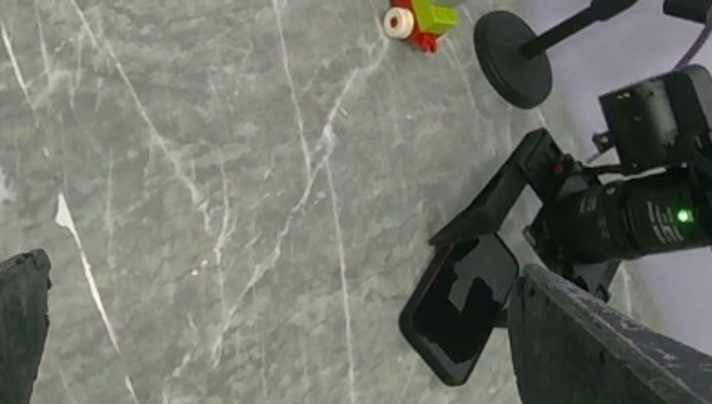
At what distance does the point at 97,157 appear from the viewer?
48.5 cm

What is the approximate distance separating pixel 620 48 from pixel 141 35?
55.5cm

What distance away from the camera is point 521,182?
612 mm

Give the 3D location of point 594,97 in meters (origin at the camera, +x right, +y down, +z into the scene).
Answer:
(0.269, -0.119, 0.905)

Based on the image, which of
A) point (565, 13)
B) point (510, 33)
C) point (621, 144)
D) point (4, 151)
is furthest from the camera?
point (565, 13)

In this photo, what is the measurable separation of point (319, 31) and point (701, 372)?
591mm

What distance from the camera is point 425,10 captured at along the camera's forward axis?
0.704 m

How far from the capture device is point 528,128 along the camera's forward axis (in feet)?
2.685

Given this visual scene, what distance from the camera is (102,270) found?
463mm

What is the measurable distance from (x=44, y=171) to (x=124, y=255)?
0.069 meters

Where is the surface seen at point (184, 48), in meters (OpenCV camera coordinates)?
(-0.124, -0.111, 0.558)

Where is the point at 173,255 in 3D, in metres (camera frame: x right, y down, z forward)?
(-0.117, 0.034, 0.498)

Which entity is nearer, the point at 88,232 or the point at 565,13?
the point at 88,232

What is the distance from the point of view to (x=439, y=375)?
0.613 m

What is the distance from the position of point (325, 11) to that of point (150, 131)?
223 mm

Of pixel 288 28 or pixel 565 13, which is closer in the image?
pixel 288 28

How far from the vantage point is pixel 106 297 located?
459mm

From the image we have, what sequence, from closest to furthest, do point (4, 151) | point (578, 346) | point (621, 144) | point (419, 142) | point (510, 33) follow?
point (578, 346) → point (4, 151) → point (621, 144) → point (419, 142) → point (510, 33)

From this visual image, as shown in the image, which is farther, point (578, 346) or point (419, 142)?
point (419, 142)

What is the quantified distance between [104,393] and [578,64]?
669mm

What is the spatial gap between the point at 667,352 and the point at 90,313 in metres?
0.400

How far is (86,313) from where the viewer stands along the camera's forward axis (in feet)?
1.470

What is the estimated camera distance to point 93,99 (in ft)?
1.626
